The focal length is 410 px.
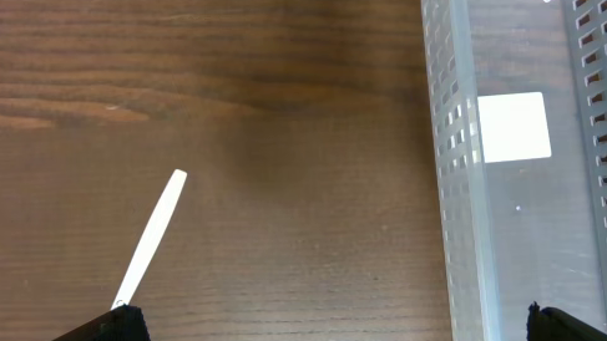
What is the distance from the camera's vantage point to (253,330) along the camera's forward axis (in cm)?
25.6

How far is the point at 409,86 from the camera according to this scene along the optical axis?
0.274 metres

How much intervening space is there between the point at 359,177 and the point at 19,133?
0.223 meters

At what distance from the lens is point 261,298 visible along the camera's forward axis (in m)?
0.258

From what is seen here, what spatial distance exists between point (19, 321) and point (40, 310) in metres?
0.014

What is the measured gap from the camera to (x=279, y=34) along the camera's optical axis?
0.281 metres

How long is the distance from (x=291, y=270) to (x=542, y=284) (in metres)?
0.167

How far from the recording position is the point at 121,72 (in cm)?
28.0

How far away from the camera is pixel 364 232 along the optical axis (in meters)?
0.262

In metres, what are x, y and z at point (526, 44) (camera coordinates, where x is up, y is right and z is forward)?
(0.089, 0.157, 0.275)

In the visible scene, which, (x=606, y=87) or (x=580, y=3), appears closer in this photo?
(x=606, y=87)

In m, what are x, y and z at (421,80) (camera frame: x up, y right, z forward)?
(0.062, 0.081, 0.274)

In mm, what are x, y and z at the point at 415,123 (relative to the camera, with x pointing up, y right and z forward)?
(32, 76, 270)

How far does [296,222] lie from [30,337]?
0.589 ft

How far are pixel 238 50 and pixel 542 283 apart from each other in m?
0.256

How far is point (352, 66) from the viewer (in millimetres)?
277

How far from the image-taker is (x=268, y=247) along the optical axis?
262 millimetres

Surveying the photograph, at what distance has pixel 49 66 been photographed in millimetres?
282
